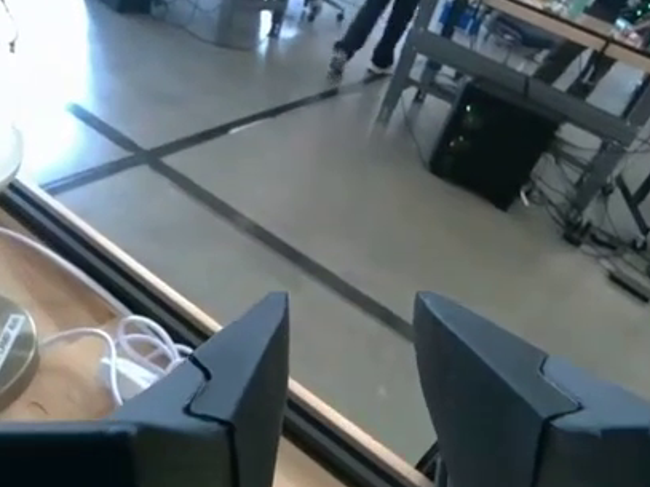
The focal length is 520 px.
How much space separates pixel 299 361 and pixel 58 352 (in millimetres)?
1217

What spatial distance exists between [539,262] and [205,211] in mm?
1466

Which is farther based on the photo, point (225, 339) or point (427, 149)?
point (427, 149)

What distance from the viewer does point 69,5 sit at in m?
3.064

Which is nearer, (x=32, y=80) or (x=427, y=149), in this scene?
(x=32, y=80)

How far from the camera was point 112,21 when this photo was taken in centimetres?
305.8

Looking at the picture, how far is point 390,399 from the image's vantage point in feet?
4.978

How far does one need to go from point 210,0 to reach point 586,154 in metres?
2.415

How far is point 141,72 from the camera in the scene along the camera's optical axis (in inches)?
104.31

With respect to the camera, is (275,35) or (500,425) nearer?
(500,425)

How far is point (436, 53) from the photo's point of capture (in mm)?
2683

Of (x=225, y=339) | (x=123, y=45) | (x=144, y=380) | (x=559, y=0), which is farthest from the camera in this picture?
(x=123, y=45)

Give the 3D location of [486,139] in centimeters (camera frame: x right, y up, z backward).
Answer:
(76.4, 49.4, -246.8)

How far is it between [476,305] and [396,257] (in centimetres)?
34.8

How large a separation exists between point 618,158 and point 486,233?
2.574 feet

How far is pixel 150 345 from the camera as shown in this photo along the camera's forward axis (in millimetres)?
344

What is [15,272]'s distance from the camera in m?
0.384

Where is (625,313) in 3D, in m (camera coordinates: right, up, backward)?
(1.260, -0.294, -2.206)

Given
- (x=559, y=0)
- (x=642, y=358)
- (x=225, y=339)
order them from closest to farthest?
1. (x=225, y=339)
2. (x=642, y=358)
3. (x=559, y=0)

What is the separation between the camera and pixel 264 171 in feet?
7.441

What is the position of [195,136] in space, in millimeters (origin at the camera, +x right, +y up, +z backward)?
(-586, 486, -2331)

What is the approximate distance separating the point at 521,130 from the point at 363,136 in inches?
32.54

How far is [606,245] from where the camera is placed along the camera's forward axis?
2614mm
